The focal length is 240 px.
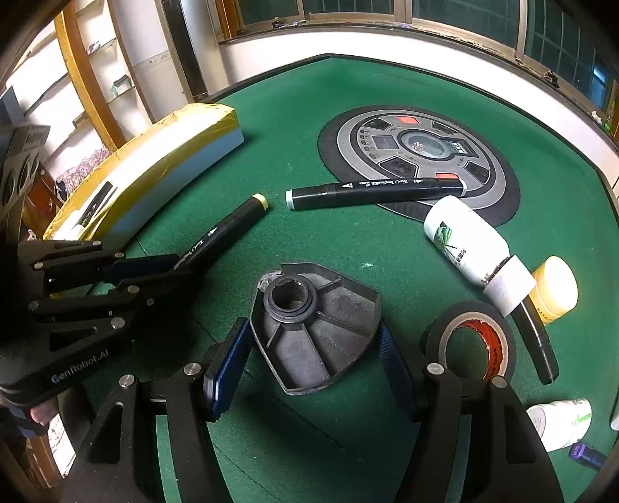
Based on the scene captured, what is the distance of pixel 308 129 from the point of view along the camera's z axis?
23.7cm

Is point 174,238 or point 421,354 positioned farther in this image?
point 174,238

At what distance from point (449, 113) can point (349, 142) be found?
198mm

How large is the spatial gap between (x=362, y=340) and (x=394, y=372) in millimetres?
22

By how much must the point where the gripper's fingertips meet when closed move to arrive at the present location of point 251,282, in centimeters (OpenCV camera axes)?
(-3.7, -2.4, 1.5)

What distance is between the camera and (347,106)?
0.268 metres

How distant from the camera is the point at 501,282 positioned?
94mm

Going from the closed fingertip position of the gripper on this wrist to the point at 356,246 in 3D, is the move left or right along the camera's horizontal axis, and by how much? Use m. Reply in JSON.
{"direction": "right", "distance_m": 0.028}

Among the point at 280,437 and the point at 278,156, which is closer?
the point at 280,437

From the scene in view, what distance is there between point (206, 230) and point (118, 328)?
106 mm

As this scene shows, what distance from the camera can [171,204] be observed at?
0.640 ft

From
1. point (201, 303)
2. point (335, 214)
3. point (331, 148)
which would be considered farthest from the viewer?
point (331, 148)

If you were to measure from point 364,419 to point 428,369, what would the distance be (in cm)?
5.2

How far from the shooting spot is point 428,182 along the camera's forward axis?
15.6 centimetres

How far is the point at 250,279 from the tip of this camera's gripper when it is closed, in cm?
4.9

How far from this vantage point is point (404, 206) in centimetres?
16.3

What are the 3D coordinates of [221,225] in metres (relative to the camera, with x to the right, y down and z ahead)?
(-0.061, -0.025, 0.155)

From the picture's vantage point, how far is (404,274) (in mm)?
136

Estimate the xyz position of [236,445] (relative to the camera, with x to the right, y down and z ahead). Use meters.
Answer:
(-0.039, 0.096, 0.093)

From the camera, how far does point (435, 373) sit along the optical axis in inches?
2.60

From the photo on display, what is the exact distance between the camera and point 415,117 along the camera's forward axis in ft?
0.800

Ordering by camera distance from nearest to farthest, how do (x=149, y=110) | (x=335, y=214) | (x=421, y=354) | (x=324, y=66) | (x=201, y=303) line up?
(x=421, y=354)
(x=201, y=303)
(x=335, y=214)
(x=324, y=66)
(x=149, y=110)

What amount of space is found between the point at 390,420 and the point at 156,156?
356 mm

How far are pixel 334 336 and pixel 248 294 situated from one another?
6.3 cm

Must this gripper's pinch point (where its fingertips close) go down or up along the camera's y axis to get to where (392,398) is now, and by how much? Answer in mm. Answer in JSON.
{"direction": "down", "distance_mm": 33}

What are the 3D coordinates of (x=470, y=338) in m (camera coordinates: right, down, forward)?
(0.092, 0.044, 0.109)

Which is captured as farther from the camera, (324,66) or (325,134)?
(324,66)
